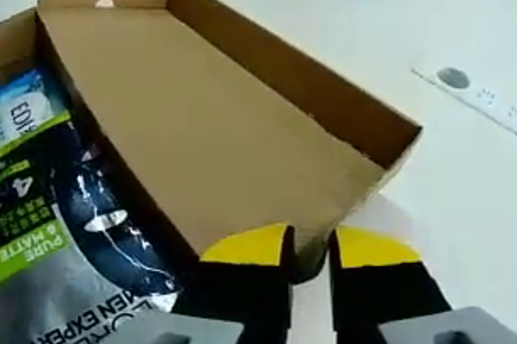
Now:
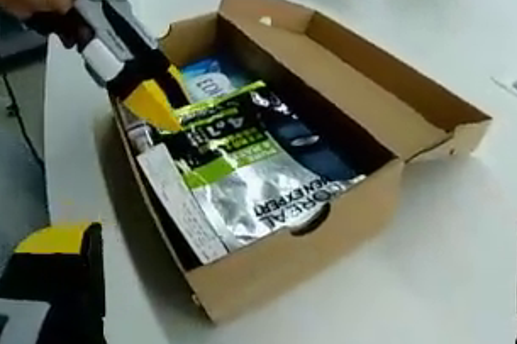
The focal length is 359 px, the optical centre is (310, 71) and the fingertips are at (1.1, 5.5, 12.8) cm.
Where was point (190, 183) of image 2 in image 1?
out of view
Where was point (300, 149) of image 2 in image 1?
[96, 239]
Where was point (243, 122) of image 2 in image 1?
[30, 187]
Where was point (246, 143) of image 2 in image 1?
[27, 226]
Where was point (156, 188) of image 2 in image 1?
out of view
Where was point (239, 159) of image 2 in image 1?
[15, 256]
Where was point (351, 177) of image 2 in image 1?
[169, 289]
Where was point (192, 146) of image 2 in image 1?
out of view
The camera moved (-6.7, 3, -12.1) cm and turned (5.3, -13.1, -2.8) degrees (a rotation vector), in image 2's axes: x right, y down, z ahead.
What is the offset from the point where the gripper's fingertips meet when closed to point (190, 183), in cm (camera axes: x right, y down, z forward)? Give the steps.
Match in image 1: out of view, so can't triangulate
Estimated depth ~ 23.2 cm
Right of the camera ~ -8.4 cm
Down from the camera ~ 7.9 cm
Offset = (right, down, depth) - fingertips = (-8.4, 7.9, 23.2) - (1.1, 5.5, 12.8) = (-9.5, 2.4, 10.4) cm
Between the fingers? no
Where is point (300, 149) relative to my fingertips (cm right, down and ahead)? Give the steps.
Match in image 1: (96, 239)
Lens distortion: too large to triangulate
Estimated depth ~ 27.1 cm
Right of the camera = (x - centre x) * depth / focal length = (300 - 310) * 27.1 / 359 = -0.8 cm
Down from the camera = (y - centre y) * depth / focal length = (149 - 71) * 27.1 / 359 = 5.9 cm
Offset = (right, down, depth) - fingertips = (-0.8, 5.9, 27.1) - (1.1, 5.5, 12.8) = (-1.9, 0.4, 14.3) cm
Between the fingers? no
